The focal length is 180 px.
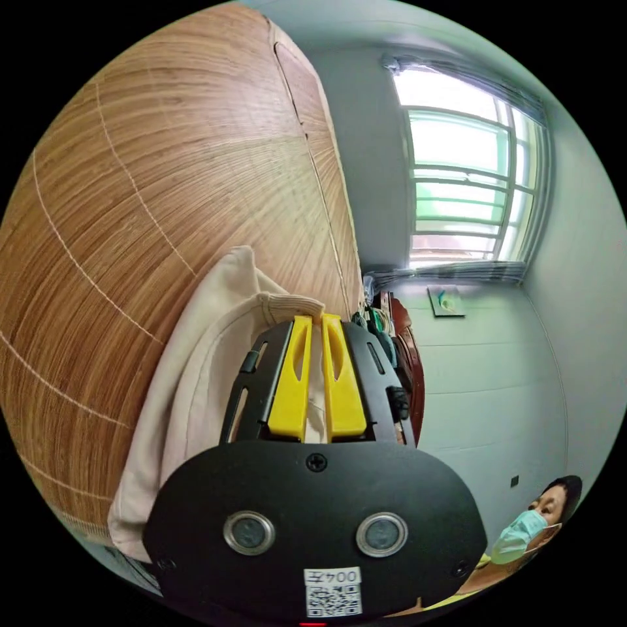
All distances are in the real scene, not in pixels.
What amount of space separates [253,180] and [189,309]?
0.703ft

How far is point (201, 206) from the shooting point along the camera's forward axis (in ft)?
0.47

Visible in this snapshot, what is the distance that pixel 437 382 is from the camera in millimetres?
1533

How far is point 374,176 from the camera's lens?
57.21 inches

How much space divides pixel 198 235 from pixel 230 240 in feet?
0.15

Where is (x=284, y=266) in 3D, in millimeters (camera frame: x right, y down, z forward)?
(-56, -96, 319)

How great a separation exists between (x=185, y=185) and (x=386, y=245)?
7.797ft

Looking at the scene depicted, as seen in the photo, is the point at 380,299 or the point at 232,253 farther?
the point at 380,299

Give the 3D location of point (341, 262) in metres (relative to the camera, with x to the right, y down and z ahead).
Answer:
(0.123, -0.271, 0.847)

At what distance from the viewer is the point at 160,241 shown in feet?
0.36

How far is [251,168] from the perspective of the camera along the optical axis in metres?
0.21

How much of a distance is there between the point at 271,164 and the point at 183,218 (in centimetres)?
22.3

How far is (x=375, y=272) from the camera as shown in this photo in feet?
7.60

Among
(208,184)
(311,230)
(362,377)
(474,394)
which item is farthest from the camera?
(474,394)

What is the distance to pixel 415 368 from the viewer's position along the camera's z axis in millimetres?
1637

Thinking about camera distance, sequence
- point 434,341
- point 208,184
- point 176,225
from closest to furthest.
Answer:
1. point 176,225
2. point 208,184
3. point 434,341

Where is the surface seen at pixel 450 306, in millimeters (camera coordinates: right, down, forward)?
(1690, -168, 1961)

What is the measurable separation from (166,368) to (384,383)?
0.14 m

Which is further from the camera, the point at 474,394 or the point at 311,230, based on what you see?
the point at 474,394

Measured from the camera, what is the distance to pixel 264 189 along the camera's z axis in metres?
0.25

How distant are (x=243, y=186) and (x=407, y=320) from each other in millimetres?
2182

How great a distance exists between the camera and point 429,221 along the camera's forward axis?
1.82 m
